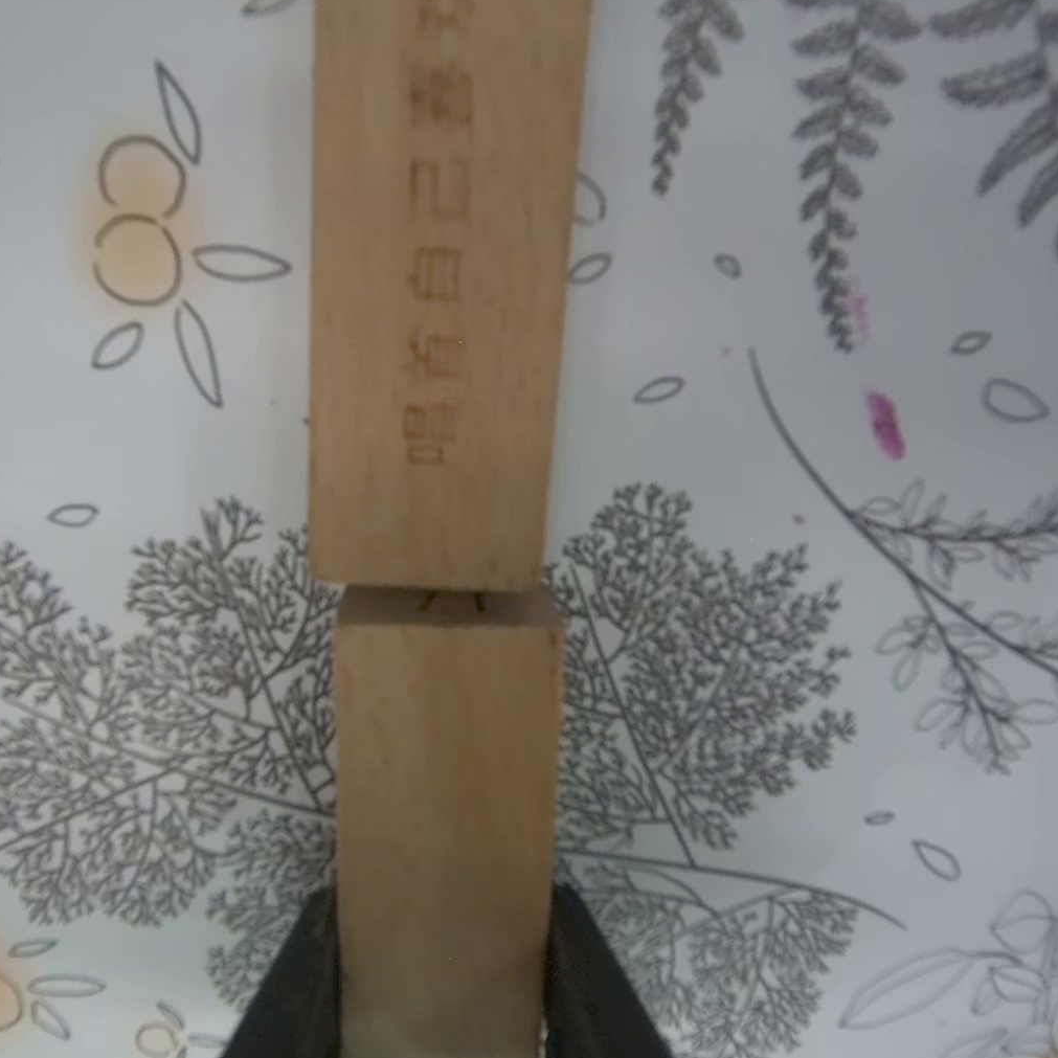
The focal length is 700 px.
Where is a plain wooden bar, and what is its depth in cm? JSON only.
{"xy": [448, 671], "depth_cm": 7.4}
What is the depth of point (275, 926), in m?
0.098
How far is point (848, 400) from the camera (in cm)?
8.6
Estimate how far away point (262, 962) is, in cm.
9.9
